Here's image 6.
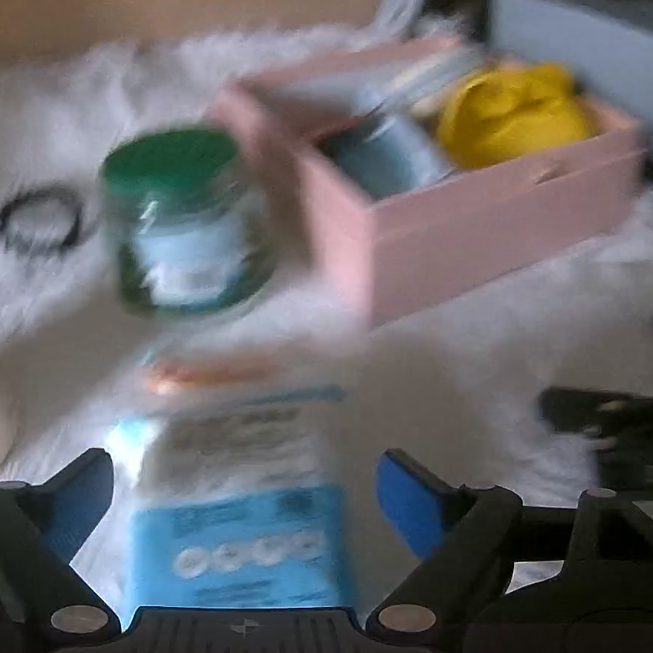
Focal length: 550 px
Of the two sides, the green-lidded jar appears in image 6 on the left.
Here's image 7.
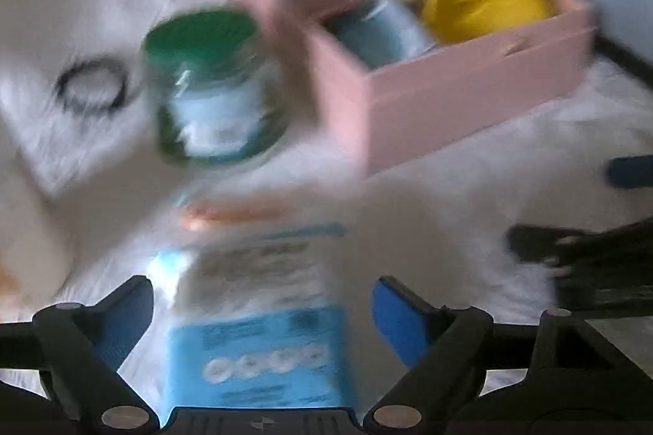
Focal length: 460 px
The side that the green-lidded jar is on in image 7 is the left.
